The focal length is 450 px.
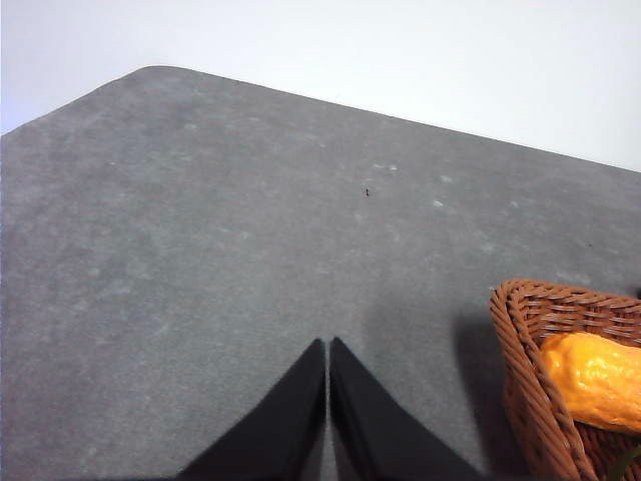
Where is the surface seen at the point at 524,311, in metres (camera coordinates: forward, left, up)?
(0.274, -0.115, -0.043)

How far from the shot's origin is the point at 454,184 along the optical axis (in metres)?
0.55

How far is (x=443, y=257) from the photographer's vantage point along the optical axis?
41.1 cm

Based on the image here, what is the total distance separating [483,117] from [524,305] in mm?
530

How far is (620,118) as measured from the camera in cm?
71.3

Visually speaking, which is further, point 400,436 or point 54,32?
point 54,32

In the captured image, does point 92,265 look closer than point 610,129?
Yes

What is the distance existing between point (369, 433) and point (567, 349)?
0.21m

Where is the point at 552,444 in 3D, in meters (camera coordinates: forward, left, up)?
(0.184, -0.088, -0.082)

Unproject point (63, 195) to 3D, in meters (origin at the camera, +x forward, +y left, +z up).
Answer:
(0.369, 0.217, 0.035)

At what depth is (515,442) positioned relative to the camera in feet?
0.84

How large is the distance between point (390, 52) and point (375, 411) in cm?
68.3

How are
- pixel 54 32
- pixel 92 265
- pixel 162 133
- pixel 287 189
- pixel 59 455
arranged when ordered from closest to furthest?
pixel 59 455 → pixel 92 265 → pixel 287 189 → pixel 162 133 → pixel 54 32

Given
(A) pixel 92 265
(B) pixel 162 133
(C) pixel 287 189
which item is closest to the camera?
(A) pixel 92 265

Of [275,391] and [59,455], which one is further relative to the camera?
[59,455]

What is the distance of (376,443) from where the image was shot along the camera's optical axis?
0.08 metres

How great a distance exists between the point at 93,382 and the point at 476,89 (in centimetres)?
65.8

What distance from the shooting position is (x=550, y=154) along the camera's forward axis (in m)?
0.74

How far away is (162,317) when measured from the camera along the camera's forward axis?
0.936ft

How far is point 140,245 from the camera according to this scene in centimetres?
33.8

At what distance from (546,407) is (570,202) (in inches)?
17.81

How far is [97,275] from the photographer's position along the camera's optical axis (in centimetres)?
30.4

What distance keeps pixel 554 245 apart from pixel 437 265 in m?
0.16
